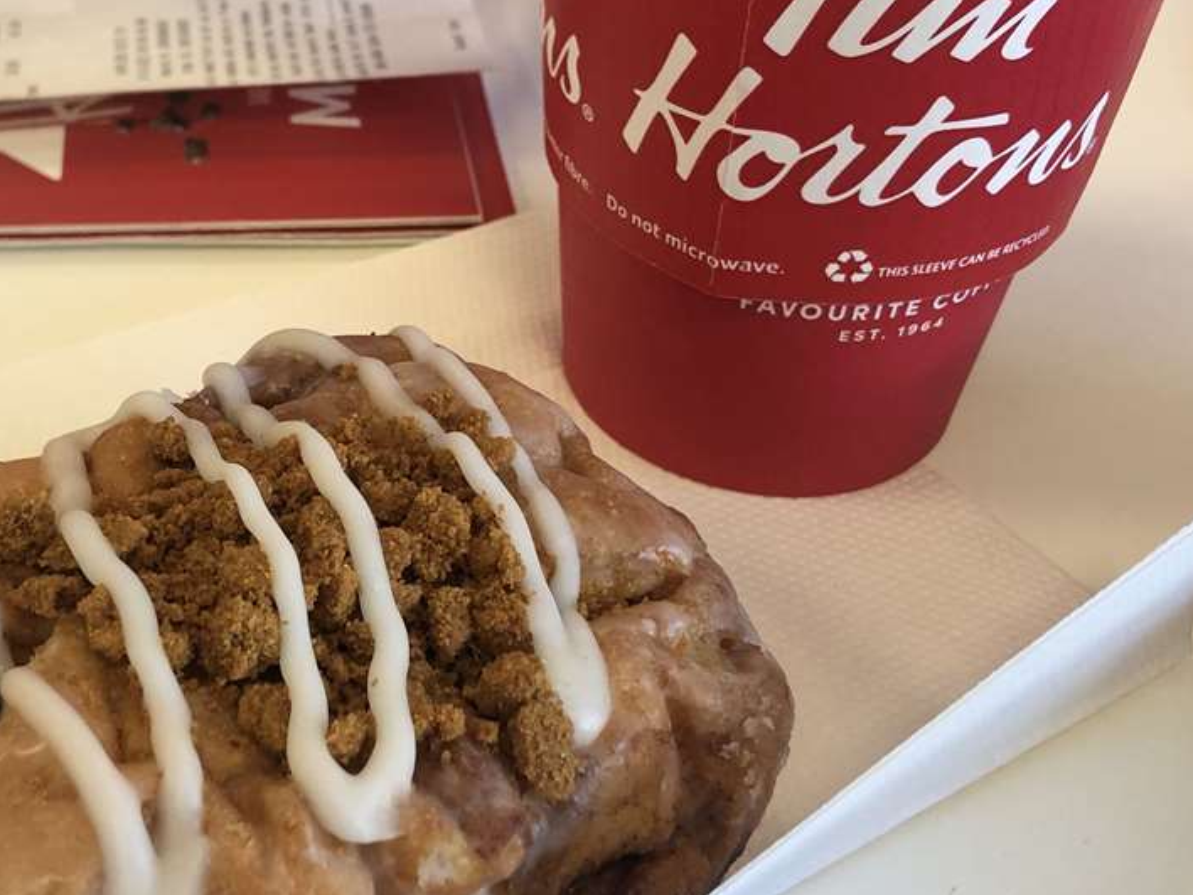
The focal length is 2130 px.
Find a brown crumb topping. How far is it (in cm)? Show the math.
Position in the image: (240, 587)
Opposite edges: (2, 514), (531, 641)
Apparent size = √((531 − 2)² + (641 − 514)²) = 544 px
Real size ≈ 6.0 cm
Distance from the camera = focal length × real size ÷ apparent size = 2130 × 6.0 ÷ 544 = 23.5 cm
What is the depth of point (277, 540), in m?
0.231
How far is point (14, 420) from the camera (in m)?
0.304
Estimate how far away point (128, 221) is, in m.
0.345
